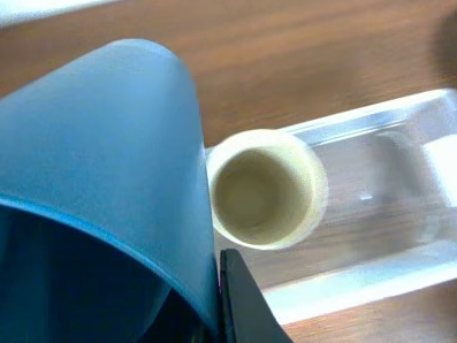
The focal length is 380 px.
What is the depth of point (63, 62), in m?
0.532
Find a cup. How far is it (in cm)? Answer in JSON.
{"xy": [290, 182], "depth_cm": 34.3}
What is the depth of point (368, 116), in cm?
42.6
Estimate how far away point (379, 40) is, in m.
0.532
